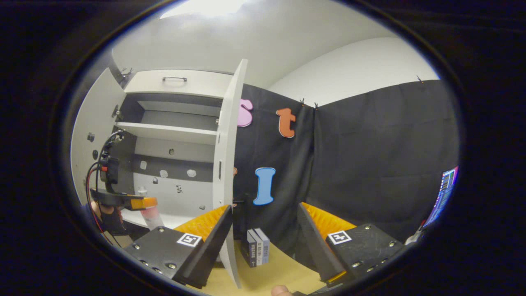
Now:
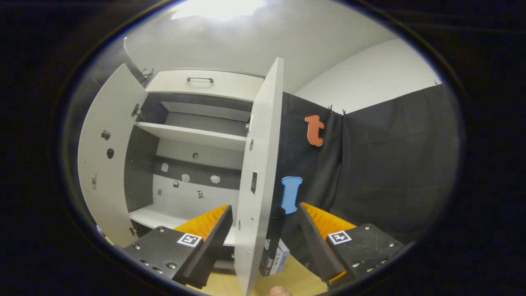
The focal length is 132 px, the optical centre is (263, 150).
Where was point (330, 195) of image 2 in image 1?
[304, 185]
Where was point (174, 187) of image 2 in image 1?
[154, 183]
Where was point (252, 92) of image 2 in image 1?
[223, 89]
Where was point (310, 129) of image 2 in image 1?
[281, 122]
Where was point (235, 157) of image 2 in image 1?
[208, 151]
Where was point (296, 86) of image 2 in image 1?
[271, 80]
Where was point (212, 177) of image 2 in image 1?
[188, 172]
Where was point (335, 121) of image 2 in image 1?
[307, 113]
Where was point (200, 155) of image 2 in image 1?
[176, 150]
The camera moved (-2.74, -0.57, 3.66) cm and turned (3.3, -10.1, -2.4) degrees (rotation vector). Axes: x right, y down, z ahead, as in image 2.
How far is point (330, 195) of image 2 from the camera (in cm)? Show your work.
Same point in image 1: (304, 185)
Lens distortion: too large to triangulate
Depth ≈ 82.8 cm
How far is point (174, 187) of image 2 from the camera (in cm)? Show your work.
Same point in image 1: (154, 183)
Lens distortion: too large to triangulate
Depth ≈ 57.9 cm
